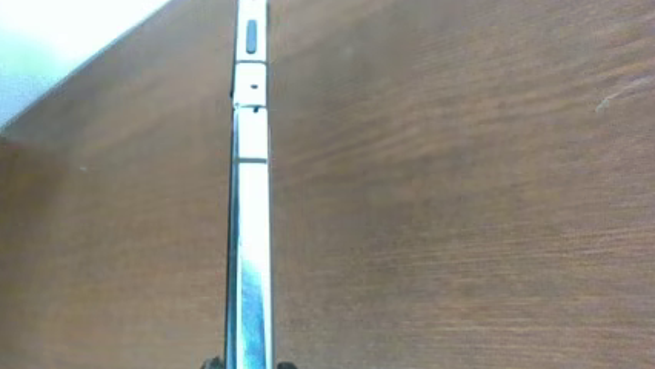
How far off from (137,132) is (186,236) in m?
0.163

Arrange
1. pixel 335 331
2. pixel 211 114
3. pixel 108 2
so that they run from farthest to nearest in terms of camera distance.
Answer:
pixel 108 2, pixel 211 114, pixel 335 331

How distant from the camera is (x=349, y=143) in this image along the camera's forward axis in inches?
12.70

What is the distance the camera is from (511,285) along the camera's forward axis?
240 mm

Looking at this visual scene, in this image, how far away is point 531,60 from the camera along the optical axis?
266 mm

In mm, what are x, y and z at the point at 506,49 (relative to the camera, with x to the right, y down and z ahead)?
(91, -69, 275)

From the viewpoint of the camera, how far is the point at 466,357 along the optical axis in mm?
242

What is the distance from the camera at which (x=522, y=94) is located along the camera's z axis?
264mm

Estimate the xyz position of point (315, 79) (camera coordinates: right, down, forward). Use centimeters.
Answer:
(-0.9, -7.4, 35.8)

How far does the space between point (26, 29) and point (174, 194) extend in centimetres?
34.2

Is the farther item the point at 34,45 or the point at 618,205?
the point at 34,45

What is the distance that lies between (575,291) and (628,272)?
0.020 meters

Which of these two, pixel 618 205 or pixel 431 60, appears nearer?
pixel 618 205

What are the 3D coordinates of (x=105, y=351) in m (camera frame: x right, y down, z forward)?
(-0.204, 0.154, 0.430)

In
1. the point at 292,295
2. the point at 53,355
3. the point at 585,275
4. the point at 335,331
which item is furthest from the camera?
the point at 53,355

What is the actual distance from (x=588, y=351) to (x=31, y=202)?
2.213 ft

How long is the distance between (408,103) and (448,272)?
10.3cm

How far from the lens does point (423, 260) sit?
0.884 feet

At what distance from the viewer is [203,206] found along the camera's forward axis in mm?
399

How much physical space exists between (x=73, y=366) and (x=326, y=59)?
382 mm

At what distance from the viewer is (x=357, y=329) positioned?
0.281 meters

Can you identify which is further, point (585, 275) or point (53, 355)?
point (53, 355)

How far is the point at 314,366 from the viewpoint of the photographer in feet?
0.954
